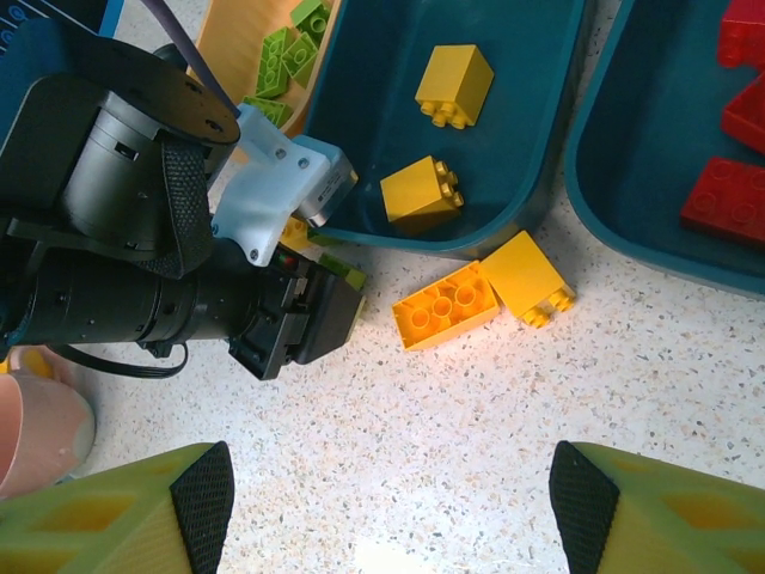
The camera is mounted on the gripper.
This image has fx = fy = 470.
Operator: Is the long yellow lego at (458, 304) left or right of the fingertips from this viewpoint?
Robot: right
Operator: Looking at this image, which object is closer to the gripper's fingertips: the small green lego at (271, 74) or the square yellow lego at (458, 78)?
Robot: the square yellow lego
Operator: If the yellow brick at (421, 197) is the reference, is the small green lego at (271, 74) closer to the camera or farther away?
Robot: farther
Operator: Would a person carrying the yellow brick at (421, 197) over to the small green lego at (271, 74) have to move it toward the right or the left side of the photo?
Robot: left
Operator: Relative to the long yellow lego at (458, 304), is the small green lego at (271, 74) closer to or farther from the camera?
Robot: farther
